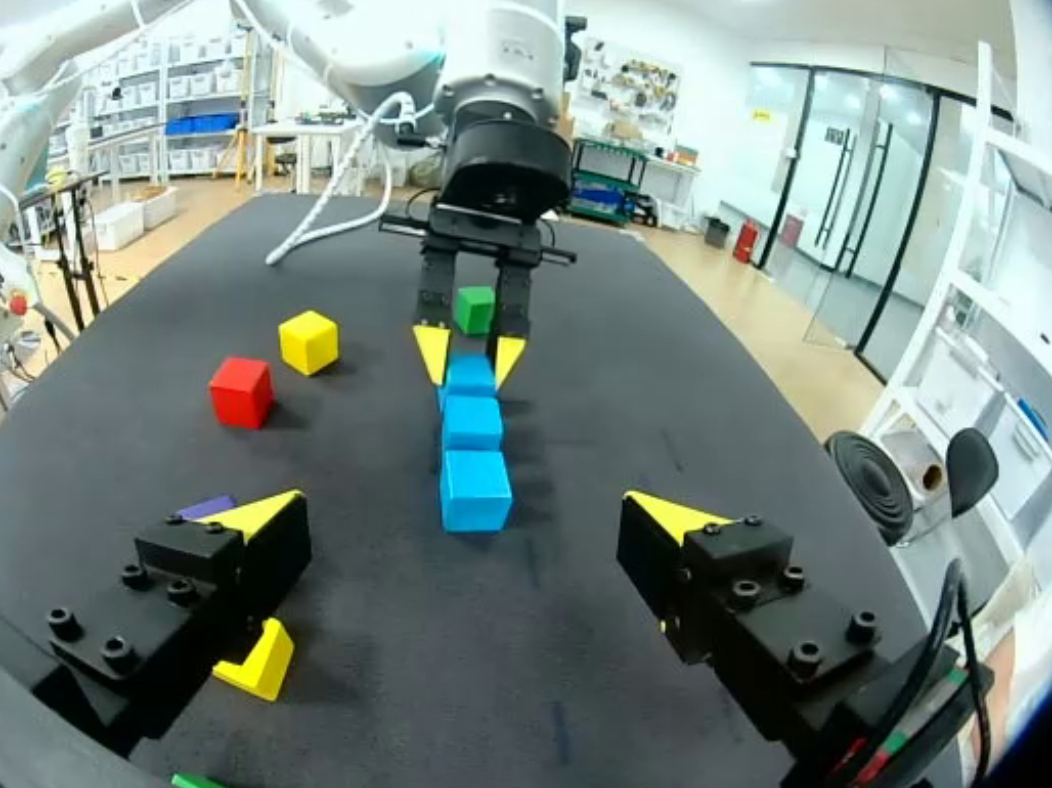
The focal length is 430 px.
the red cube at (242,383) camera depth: 22.2 cm
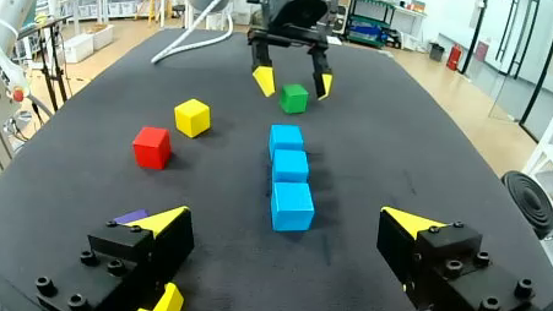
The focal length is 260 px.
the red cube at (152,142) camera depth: 22.2 cm
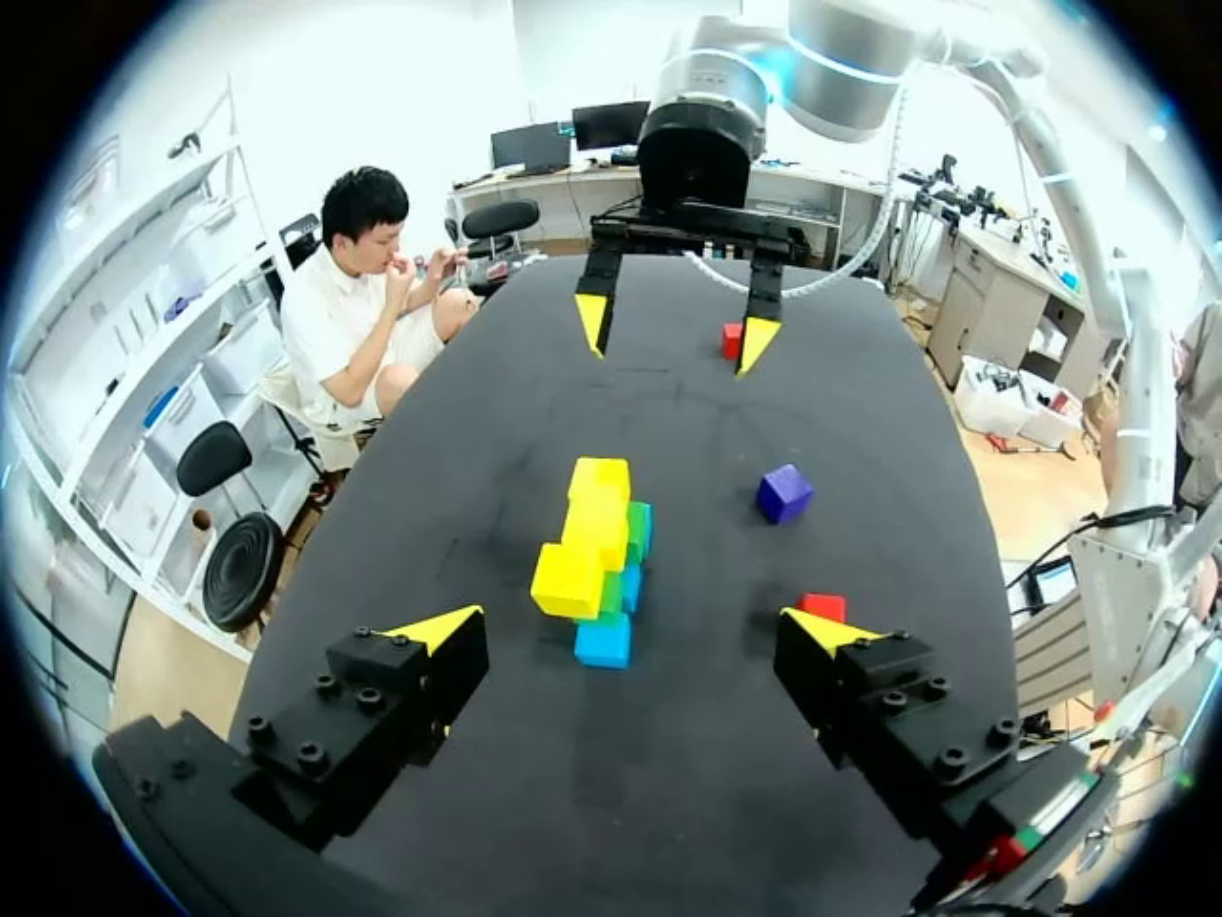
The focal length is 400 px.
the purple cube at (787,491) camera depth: 29.1 cm
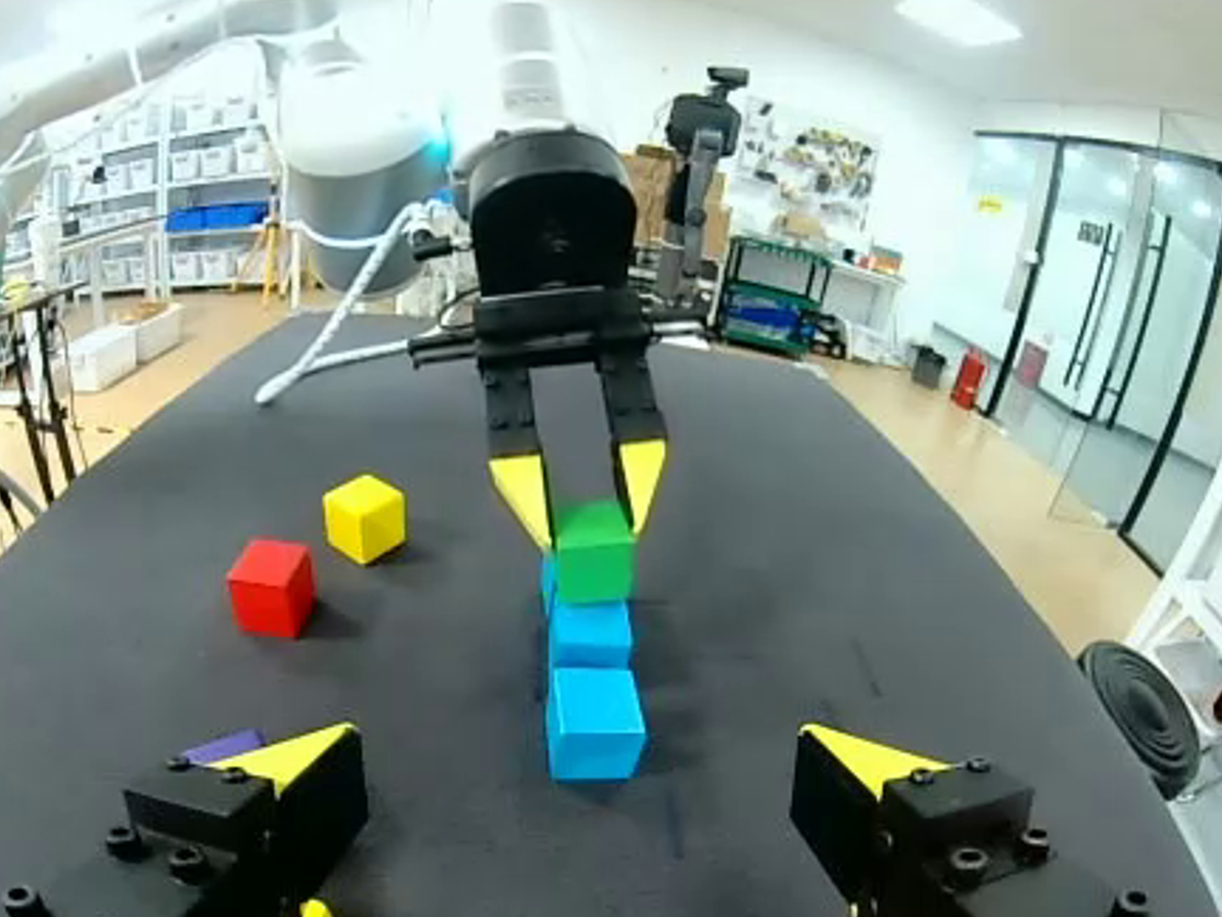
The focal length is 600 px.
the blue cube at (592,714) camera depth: 19.5 cm
